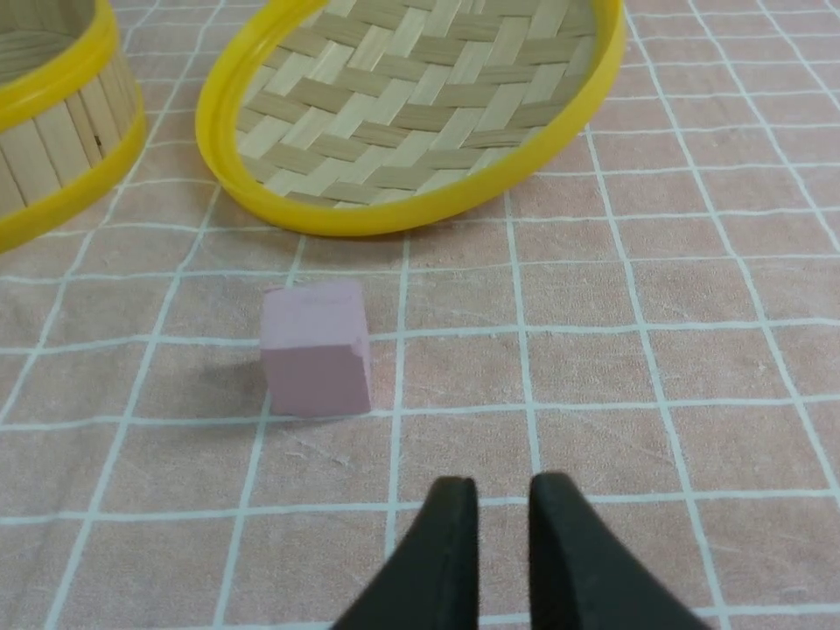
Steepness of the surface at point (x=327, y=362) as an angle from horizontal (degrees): 89°
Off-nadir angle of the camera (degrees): 49°
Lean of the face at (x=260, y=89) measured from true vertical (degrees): 76°
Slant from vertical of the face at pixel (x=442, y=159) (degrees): 72°
